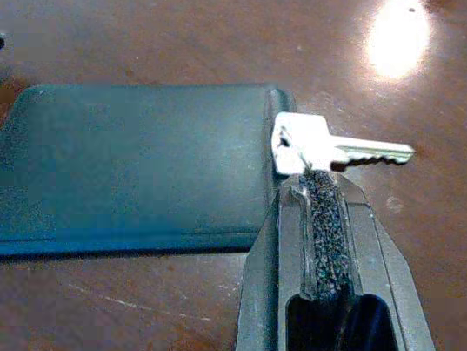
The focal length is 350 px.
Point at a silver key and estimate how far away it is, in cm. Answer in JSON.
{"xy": [335, 149], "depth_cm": 11.8}
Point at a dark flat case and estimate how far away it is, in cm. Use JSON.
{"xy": [131, 162], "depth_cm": 11.8}
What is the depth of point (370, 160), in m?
0.13
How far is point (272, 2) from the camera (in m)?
0.18
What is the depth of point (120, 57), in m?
0.15
